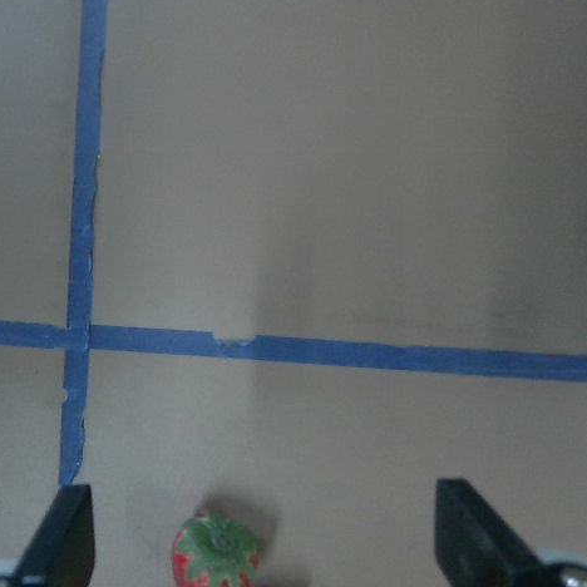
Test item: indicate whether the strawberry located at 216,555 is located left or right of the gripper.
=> Left.
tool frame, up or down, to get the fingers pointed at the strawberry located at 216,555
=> Down.
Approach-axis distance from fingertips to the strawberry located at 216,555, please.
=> 0.039 m.
